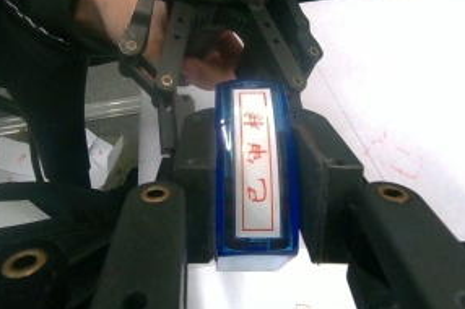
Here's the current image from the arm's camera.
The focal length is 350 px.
<question>Please report the distance between the lens and the small blue rectangular plastic stamp.
[a] 1 cm
[b] 4 cm
[c] 9 cm
[d] 2 cm</question>
<answer>c</answer>
<question>Please report the distance between the lens and the red-lettered white label.
[a] 5 cm
[b] 9 cm</question>
<answer>b</answer>
<question>Could you tell me how long the red-lettered white label is in the real world?
[a] 1 cm
[b] 6 cm
[c] 2 cm
[d] 4 cm</question>
<answer>d</answer>
<question>Width across the red-lettered white label, please. [centimetres] A rough figure will do.</question>
<answer>1 cm.</answer>
